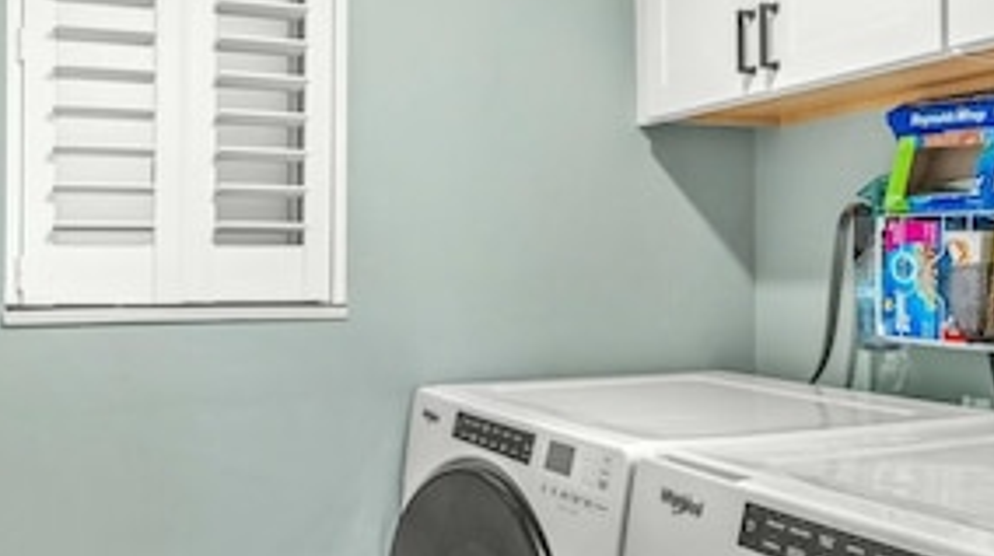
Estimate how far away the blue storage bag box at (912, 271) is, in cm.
191.9
